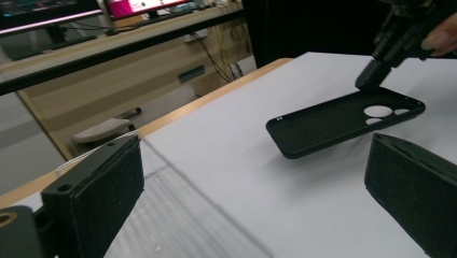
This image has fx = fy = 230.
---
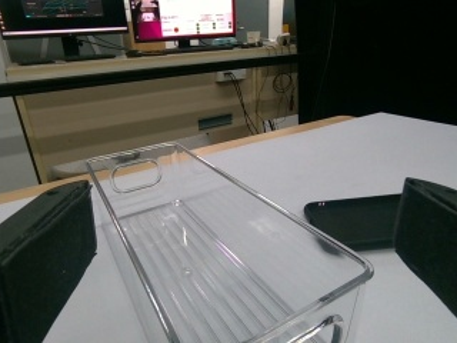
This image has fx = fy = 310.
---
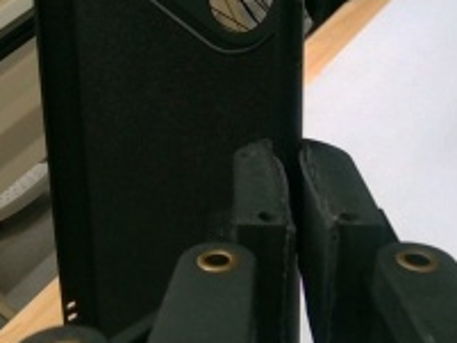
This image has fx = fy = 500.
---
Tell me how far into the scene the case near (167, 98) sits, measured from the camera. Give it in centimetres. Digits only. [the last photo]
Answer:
14.0
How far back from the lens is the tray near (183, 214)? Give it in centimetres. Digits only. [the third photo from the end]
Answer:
26.7
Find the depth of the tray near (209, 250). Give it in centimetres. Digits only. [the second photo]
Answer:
28.0
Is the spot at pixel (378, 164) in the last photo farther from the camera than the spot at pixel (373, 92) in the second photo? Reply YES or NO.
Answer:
NO
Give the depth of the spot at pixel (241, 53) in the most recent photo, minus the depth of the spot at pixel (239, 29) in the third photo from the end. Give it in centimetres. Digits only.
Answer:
-165.3
